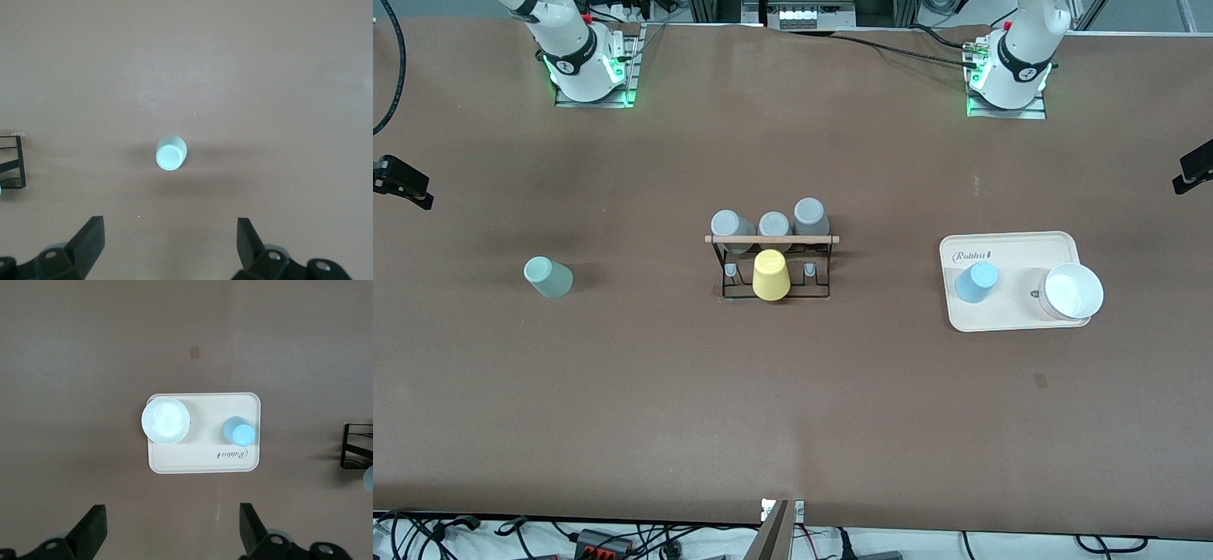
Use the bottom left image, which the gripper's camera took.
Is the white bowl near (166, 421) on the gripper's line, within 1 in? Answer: No.
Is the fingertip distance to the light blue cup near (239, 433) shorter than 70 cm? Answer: Yes.
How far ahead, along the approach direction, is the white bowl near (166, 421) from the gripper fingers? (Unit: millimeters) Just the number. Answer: 434
